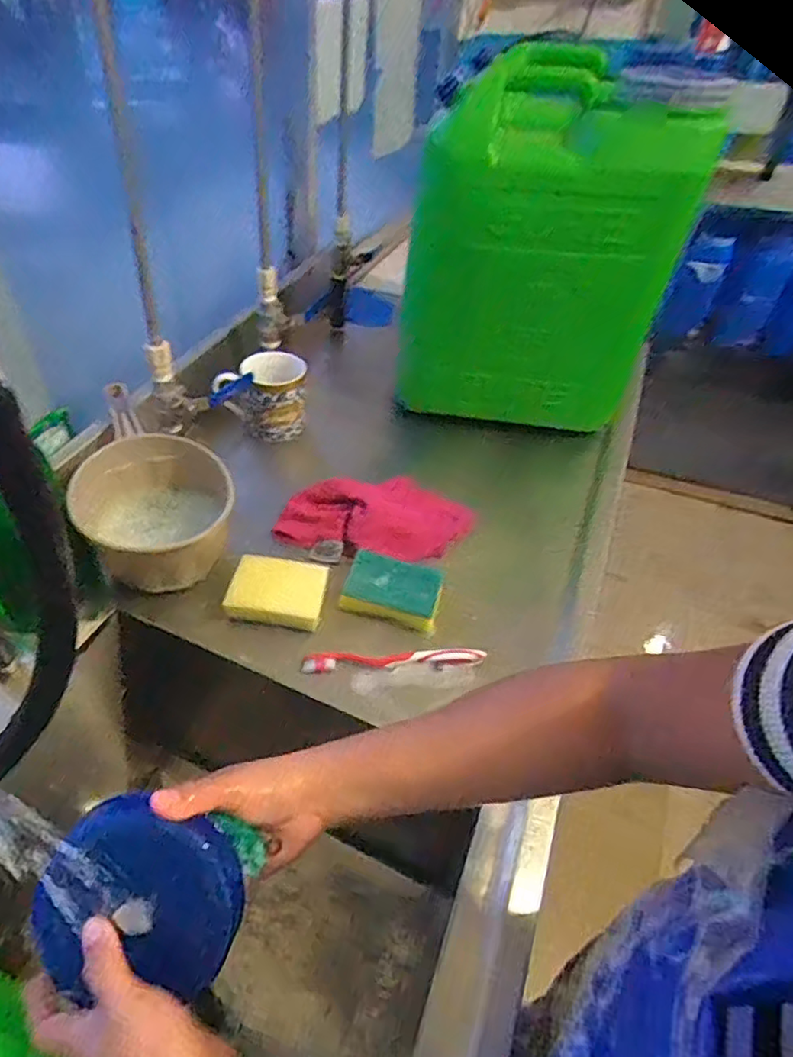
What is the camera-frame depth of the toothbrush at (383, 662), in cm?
61.5
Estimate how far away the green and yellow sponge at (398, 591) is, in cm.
66.0
